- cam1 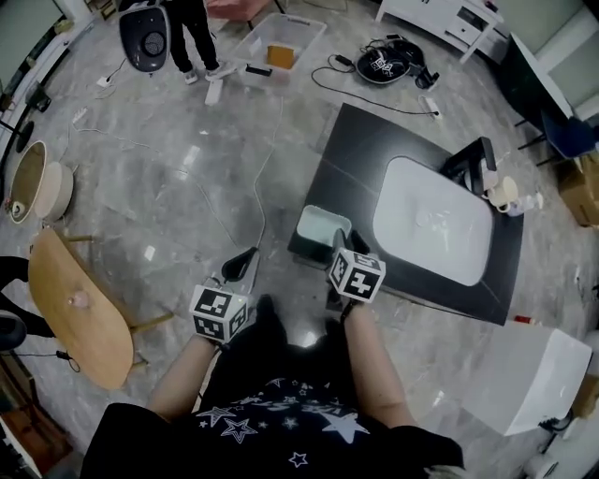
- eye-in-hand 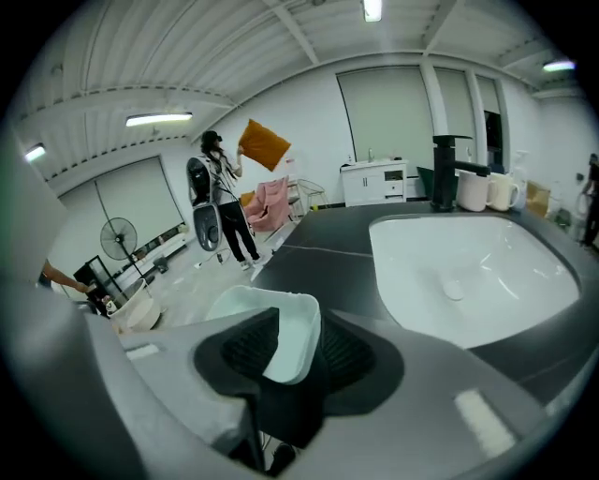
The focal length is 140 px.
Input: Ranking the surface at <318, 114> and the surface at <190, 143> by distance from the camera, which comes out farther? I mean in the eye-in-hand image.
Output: surface at <190, 143>
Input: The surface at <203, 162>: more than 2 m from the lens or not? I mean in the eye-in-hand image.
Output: No
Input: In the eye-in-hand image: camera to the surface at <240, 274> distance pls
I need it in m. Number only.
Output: 1.60
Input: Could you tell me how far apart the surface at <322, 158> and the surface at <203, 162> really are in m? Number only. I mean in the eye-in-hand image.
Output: 2.15
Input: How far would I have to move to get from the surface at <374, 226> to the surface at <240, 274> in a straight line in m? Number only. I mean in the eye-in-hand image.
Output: 1.63
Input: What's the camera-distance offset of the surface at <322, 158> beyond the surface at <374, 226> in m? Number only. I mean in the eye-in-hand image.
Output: 2.16
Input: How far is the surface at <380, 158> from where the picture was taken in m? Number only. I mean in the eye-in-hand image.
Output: 2.20
